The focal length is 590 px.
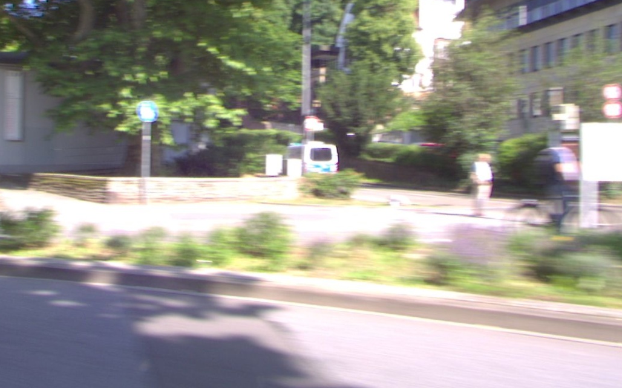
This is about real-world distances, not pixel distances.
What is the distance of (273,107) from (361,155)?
37946mm

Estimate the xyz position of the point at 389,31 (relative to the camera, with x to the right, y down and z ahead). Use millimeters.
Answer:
(9077, -18349, 70260)

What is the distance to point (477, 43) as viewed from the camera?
3133 cm

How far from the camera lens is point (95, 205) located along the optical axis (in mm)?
16292

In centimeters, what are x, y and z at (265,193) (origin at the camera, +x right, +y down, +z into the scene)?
(-153, -1, 1977)

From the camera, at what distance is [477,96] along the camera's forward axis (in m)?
31.1

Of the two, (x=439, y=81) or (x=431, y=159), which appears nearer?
(x=439, y=81)

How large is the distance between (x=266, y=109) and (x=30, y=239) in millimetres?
71100

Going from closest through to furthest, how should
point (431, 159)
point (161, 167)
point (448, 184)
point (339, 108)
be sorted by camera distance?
point (161, 167) → point (448, 184) → point (431, 159) → point (339, 108)

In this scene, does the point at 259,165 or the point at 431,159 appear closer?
the point at 259,165

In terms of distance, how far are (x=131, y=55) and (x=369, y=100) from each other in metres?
23.0

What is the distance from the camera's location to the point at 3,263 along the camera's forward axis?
23.4 feet

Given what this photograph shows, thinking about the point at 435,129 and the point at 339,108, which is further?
the point at 339,108

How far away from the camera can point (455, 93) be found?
31.5 metres

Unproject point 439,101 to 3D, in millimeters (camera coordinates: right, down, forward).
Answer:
(6308, -4462, 30422)

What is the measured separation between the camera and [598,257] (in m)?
6.85

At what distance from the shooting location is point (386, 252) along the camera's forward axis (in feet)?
28.4

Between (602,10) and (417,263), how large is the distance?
126 feet

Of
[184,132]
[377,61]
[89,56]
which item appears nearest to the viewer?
[89,56]

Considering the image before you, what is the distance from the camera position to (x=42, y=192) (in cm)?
1943

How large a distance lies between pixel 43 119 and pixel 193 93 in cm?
870

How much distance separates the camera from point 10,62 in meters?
25.4

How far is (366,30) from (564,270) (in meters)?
67.4
